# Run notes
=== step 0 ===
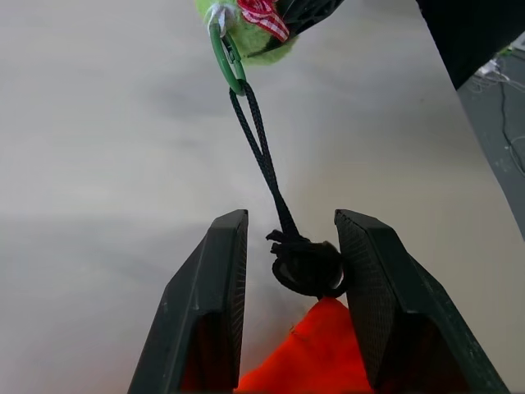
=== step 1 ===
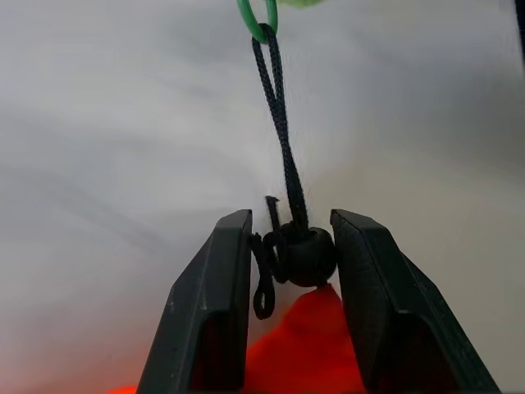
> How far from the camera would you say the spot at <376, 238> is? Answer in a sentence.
The estimated depth of the spot at <376, 238> from the camera is 7.5 centimetres.
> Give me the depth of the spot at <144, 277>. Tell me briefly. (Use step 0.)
The depth of the spot at <144, 277> is 10.7 centimetres.
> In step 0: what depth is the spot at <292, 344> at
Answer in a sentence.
Relative to the camera, the spot at <292, 344> sits at a depth of 9.2 centimetres.
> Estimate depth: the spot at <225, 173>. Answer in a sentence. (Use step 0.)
The distance between the camera and the spot at <225, 173> comes out to 14.1 centimetres.
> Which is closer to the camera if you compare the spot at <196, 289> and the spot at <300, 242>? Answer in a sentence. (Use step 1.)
In the depth comparison of the spot at <196, 289> and the spot at <300, 242>, the closer one is the spot at <196, 289>.
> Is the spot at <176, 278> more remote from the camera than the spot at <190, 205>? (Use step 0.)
nope
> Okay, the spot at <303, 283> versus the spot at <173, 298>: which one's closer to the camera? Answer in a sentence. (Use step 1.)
Of the spot at <173, 298> and the spot at <303, 283>, the one nearer the lens is the spot at <173, 298>.
